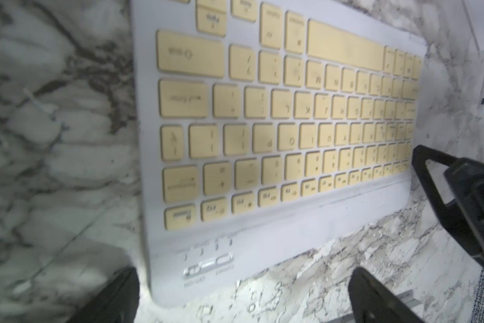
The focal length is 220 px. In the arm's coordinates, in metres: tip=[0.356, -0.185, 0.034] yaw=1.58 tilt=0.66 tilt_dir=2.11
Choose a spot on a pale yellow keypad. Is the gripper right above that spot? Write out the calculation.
Pale yellow keypad: pixel (241, 54)
Spot straight below the gripper: (216, 252)
Error right in the image: about 0.014 m
Error up in the image: about 0.092 m
Image right, in the arm's axes = (cos(yaw), sin(yaw)) = (cos(1.58), sin(1.58)) = (-0.009, 1.000)
Image up, in the arm's axes = (-sin(yaw), cos(yaw)) = (-1.000, -0.009)
Move = error right * image right + error up * image up = 0.014 * (-0.009, 1.000) + 0.092 * (-1.000, -0.009) = (-0.092, 0.013) m
Target = tip + move = (0.356, -0.185) + (-0.092, 0.013) = (0.264, -0.172) m
Distance to move = sqrt((-0.092)^2 + 0.013^2) = 0.093 m
Lined up (within 0.02 m)? 0.093 >= 0.02, so no
